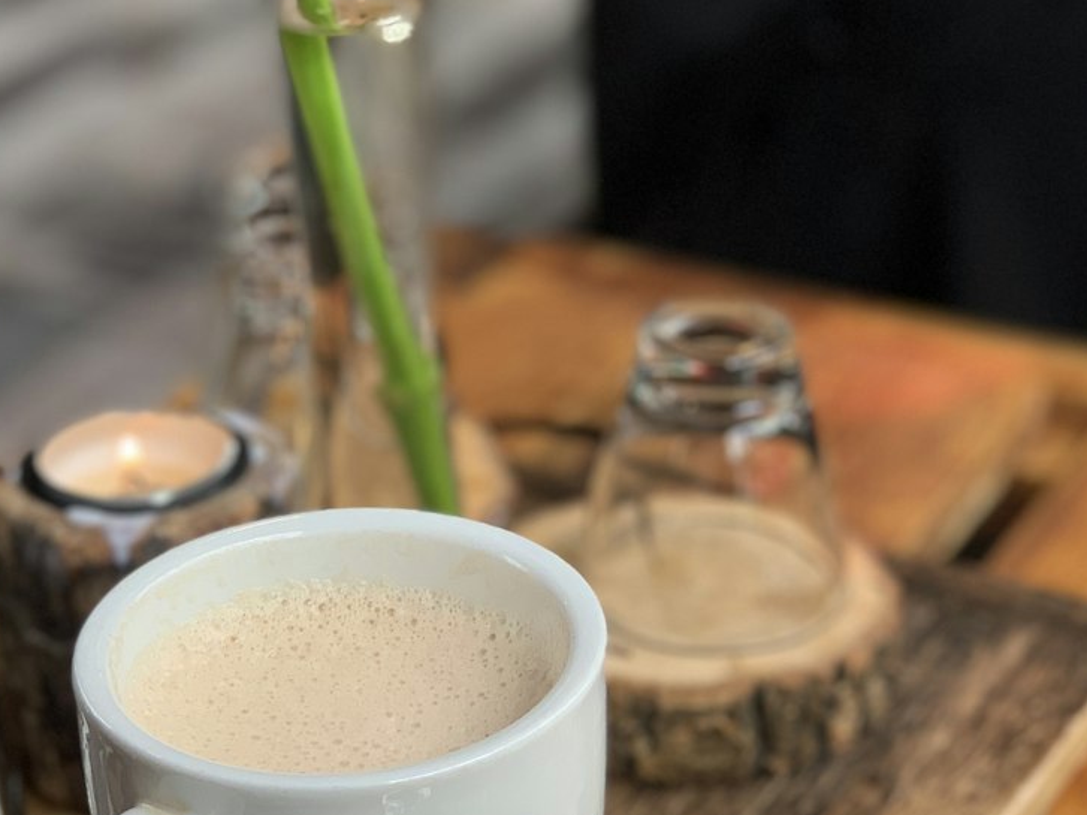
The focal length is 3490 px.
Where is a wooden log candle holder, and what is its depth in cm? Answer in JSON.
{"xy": [66, 591], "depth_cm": 71.0}
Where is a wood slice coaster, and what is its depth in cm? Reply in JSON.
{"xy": [748, 682], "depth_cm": 73.2}
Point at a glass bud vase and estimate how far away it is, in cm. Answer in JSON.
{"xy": [388, 174], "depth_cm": 75.2}
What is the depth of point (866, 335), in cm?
100.9
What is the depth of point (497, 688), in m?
0.59
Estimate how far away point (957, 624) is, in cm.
78.3
